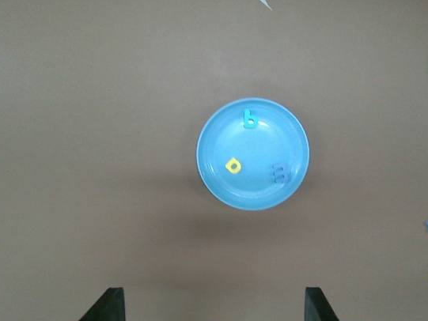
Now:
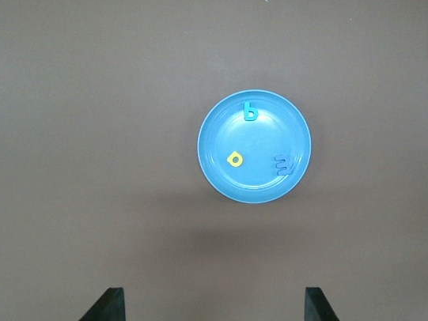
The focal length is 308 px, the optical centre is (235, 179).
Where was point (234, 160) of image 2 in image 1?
[232, 167]
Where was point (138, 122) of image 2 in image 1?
[138, 125]
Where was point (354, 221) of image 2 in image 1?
[347, 230]
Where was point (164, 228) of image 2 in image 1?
[161, 230]
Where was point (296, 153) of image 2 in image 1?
[294, 163]
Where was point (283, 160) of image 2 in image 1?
[281, 169]
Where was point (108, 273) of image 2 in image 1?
[105, 272]
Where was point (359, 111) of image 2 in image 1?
[358, 122]
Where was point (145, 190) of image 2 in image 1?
[143, 193]
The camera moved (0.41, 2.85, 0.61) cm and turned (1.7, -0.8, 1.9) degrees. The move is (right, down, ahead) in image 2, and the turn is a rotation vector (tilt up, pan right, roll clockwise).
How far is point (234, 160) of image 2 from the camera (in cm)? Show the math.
Same point in image 1: (232, 167)
Lens distortion: small
Without the rotation = (232, 167) rotated by (-1.7, 0.8, -1.9) degrees = (236, 176)
Disparity in y = 176 − 160 = 16 px
Pixels from centre = 176 − 179 = -3 px
Depth = (focal length × move down − pixels from centre × move ahead) ÷ disparity = (308 × 2.85 − (-3) × 0.61) ÷ 16 = (877.8 − (-1.83)) ÷ 16 = 879.63 ÷ 16 = 55.0 cm
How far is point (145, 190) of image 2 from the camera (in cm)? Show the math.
Same point in image 1: (143, 193)
Lens distortion: small
Without the rotation = (143, 193) rotated by (-1.7, 0.8, -1.9) degrees = (148, 205)
Disparity in y = 205 − 190 = 15 px
Pixels from centre = 205 − 179 = 26 px
Depth = (focal length × move down − pixels from centre × move ahead) ÷ disparity = (308 × 2.85 − 26 × 0.61) ÷ 15 = (877.8 − 15.86) ÷ 15 = 861.94 ÷ 15 = 57.5 cm
